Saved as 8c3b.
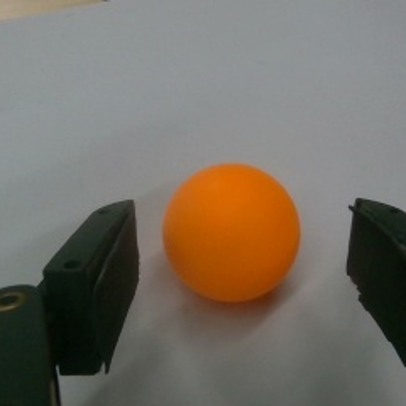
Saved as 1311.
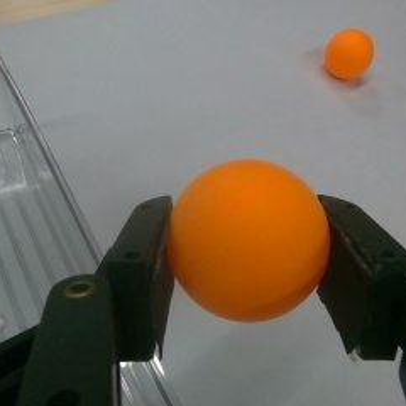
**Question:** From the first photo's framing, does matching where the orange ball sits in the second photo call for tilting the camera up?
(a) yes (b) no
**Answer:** b

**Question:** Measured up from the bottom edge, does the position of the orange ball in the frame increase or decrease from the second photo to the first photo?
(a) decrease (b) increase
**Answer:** a

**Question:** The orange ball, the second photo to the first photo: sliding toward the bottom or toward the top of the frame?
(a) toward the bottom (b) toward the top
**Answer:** a

